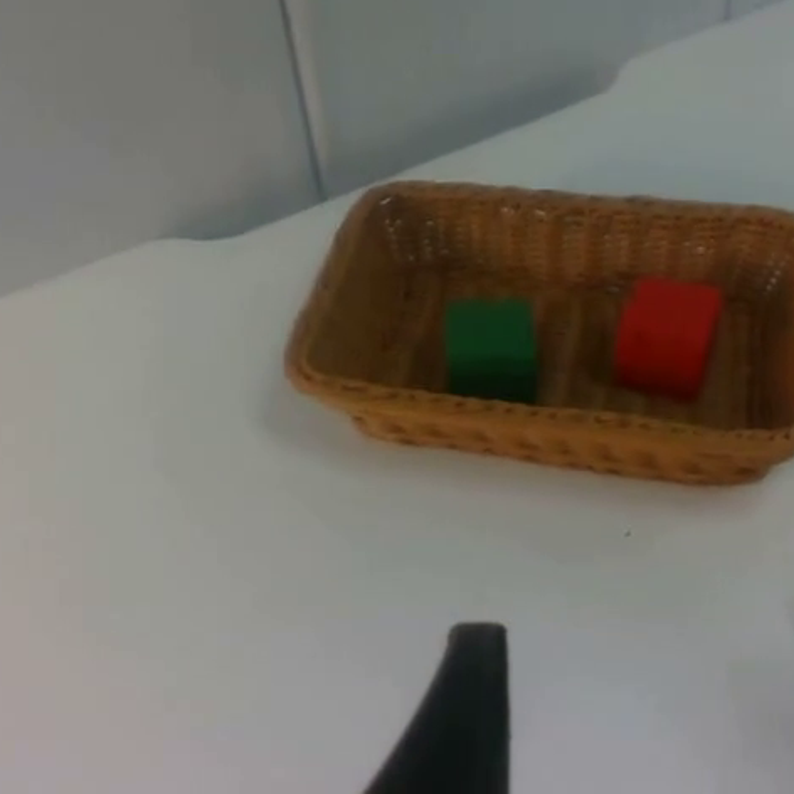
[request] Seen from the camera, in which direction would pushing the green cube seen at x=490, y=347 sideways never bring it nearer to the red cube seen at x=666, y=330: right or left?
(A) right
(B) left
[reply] B
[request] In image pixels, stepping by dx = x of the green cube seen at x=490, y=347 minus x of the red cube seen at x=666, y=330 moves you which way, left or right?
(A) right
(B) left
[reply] B
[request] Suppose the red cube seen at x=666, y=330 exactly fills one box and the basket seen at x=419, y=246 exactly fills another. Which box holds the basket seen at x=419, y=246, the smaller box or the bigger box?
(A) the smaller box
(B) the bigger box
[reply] B
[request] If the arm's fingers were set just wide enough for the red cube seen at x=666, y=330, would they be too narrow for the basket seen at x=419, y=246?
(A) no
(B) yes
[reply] B
